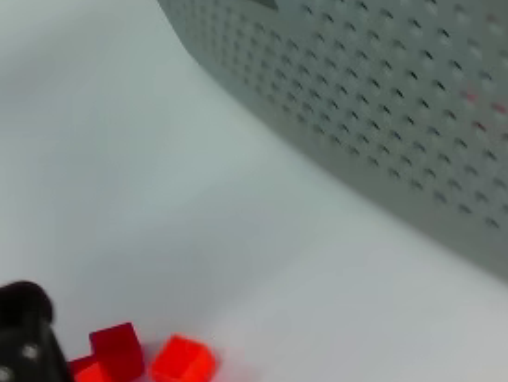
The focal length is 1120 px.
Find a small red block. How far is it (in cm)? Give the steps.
Location: (182, 369)
Edge pixels: (160, 354), (210, 379)
Span in the image = √((210 − 160)² + (379 − 354)²) = 56 px
Real span ≈ 1.8 cm
Distance from the camera = focal length × real span / span in the image = 1120 × 1.8 / 56 = 36.0 cm
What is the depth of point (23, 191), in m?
0.507
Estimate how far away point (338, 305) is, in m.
0.372
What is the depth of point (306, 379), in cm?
35.4
